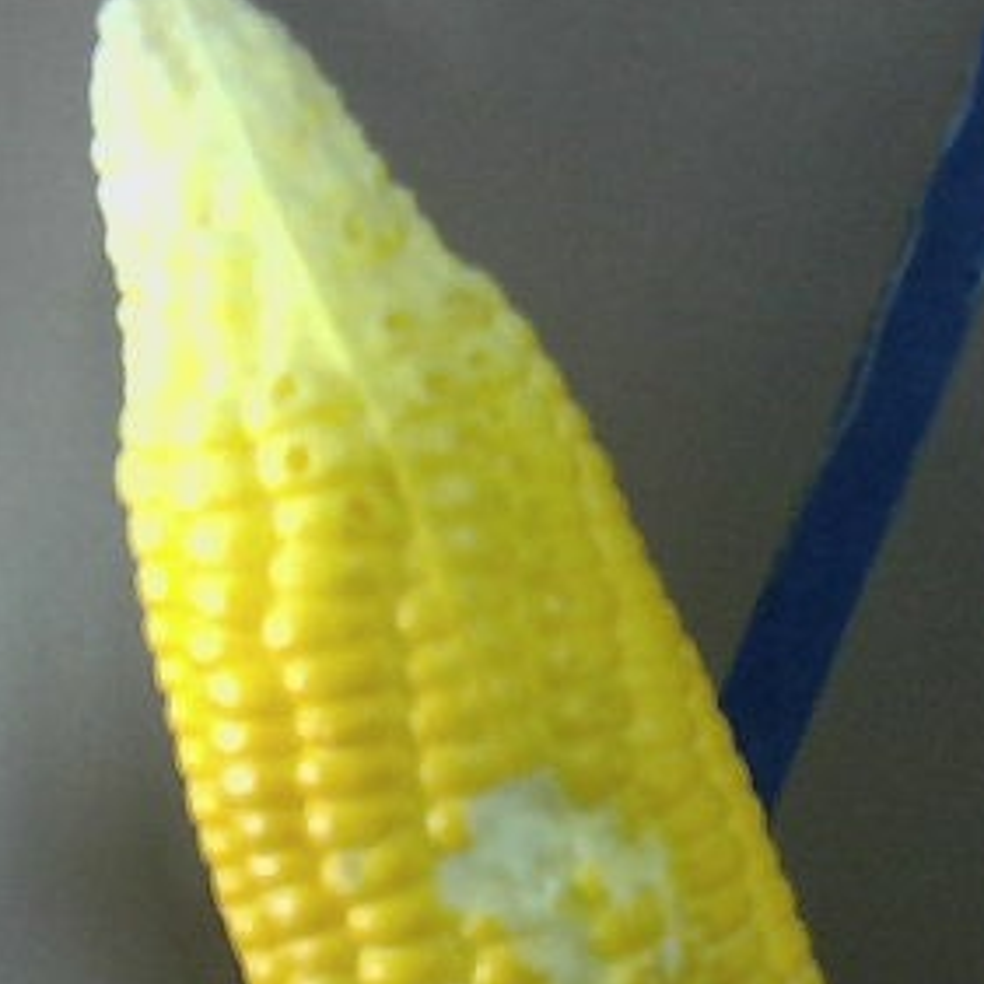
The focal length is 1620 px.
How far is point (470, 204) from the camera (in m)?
0.16
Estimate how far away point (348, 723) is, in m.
0.12
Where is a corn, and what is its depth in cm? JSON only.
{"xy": [513, 912], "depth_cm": 12.2}
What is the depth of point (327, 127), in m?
0.13
